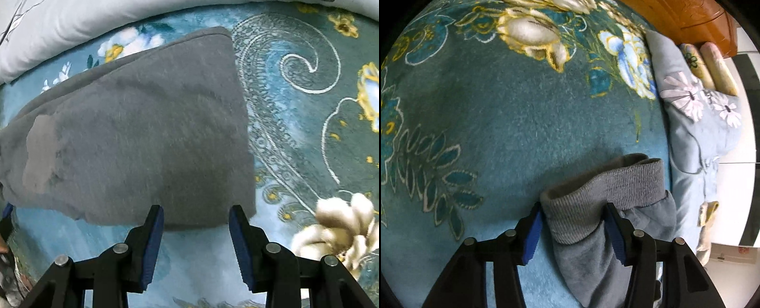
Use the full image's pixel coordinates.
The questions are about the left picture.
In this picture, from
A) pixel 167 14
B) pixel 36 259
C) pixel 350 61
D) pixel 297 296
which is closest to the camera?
pixel 297 296

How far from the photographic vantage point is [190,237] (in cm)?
21.6

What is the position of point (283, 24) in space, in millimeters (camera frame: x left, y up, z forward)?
(-100, 142, 168)

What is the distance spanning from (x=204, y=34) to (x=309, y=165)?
17.0cm

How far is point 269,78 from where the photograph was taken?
18.0 centimetres

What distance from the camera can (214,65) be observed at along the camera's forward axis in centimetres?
18.3

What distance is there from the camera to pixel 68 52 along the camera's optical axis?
237 mm

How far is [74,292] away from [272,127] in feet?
0.649

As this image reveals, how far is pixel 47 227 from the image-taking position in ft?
0.959

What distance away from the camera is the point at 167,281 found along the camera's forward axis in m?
0.228

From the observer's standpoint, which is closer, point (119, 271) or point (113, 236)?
point (119, 271)

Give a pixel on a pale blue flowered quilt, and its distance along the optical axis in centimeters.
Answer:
(71, 10), 18.5 centimeters

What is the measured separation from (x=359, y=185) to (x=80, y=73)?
1.214 ft

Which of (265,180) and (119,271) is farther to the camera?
(265,180)

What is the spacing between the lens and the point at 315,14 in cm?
15.5

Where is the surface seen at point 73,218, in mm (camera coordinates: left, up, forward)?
(179, -98, 262)

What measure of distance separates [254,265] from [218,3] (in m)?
0.232

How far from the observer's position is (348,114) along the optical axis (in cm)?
16.0
